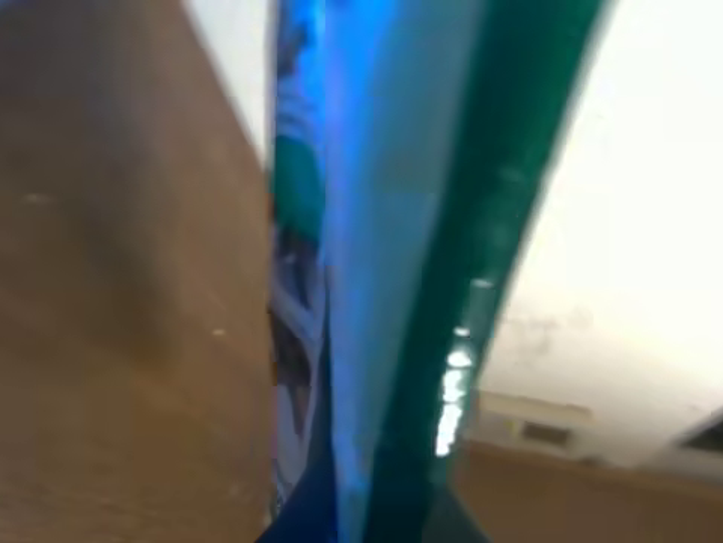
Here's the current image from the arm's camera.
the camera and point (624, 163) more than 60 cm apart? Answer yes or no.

No.

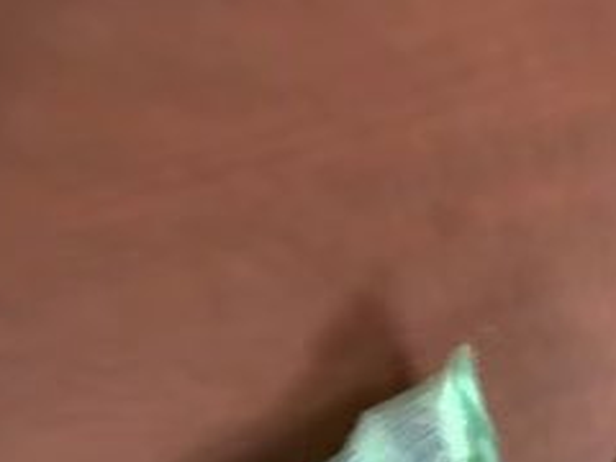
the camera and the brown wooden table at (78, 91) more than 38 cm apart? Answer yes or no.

No.

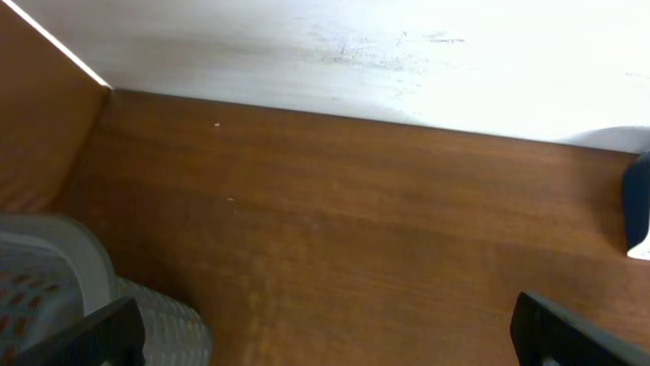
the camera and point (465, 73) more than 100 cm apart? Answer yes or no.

No.

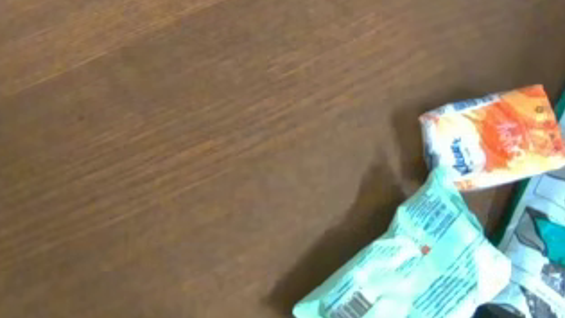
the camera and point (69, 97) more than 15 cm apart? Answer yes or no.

Yes.

